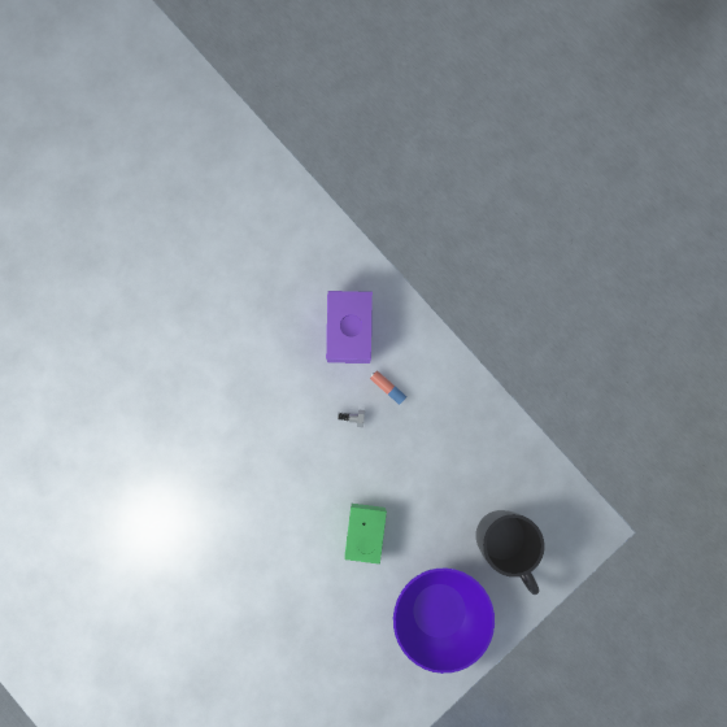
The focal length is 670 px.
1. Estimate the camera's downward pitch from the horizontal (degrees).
85
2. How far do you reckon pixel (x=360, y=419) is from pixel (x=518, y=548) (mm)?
251
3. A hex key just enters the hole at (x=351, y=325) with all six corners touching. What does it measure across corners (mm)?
27
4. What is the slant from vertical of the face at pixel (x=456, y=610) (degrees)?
88
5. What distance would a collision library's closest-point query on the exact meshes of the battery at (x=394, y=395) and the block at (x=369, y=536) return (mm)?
127
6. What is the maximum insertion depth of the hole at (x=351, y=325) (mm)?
7
